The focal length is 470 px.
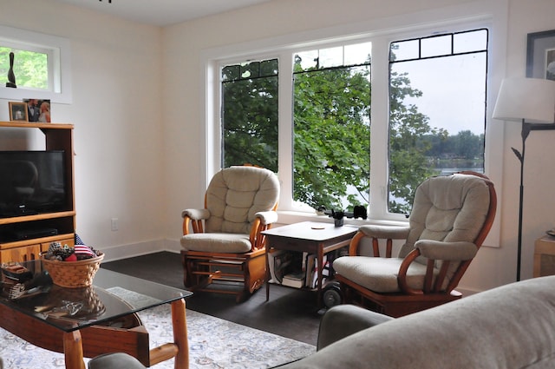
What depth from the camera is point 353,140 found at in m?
4.28

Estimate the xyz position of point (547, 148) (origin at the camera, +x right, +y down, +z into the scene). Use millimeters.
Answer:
(1872, -252, 3283)

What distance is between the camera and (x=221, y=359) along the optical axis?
8.68 ft

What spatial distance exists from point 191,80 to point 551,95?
363 cm

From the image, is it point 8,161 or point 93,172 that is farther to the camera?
point 93,172

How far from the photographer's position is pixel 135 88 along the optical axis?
5363 mm

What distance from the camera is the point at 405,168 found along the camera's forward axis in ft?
13.1

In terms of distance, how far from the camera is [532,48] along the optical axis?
3275 millimetres

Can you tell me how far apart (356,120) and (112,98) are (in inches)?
106

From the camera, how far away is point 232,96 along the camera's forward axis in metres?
5.16

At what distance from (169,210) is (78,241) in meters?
1.51

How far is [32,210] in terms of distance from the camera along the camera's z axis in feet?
13.6

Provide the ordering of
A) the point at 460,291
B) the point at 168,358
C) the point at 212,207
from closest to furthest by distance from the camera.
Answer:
the point at 168,358 < the point at 460,291 < the point at 212,207

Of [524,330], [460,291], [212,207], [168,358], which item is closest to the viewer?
[524,330]

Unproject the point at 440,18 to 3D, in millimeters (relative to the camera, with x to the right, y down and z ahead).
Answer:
(1256, -1280, 3660)

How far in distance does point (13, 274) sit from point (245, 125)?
295 cm

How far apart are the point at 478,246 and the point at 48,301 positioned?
2.35 m

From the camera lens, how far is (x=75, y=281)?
2.42 meters

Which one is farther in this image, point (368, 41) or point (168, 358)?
point (368, 41)

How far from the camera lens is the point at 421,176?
3.93 metres

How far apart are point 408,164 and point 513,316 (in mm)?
3367

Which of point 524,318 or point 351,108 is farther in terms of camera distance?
point 351,108

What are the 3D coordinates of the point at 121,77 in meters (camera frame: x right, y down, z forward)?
(-1.71, -1.17, 5.22)
